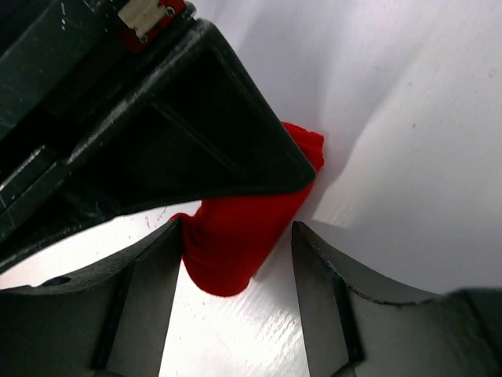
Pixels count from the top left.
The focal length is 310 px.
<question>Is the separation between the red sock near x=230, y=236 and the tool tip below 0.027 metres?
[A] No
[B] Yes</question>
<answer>[B] Yes</answer>
